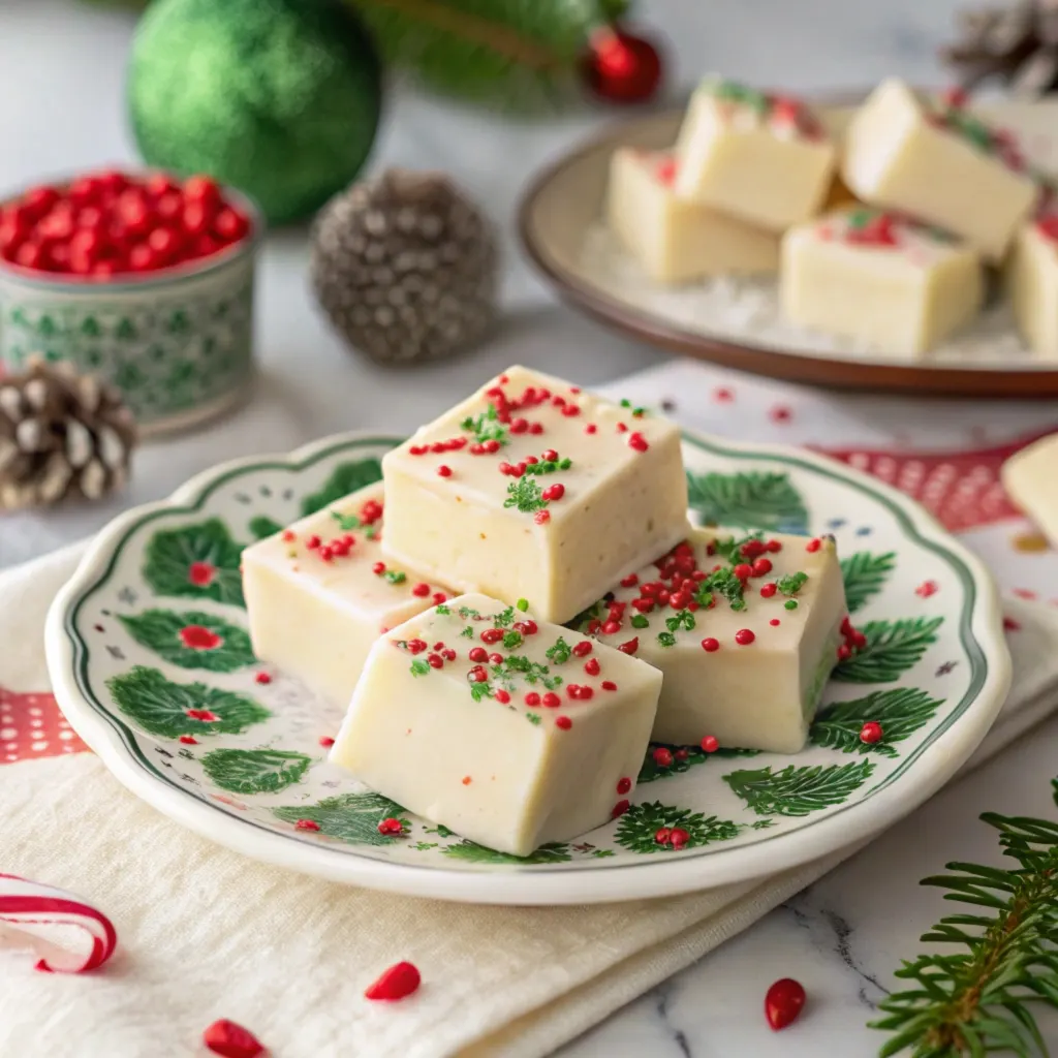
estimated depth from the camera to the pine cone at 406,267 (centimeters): 67.5
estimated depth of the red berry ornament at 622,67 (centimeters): 84.2
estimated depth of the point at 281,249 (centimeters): 77.1
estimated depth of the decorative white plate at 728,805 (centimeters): 46.5
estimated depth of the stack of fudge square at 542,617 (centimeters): 49.1
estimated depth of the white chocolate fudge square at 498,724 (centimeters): 45.0
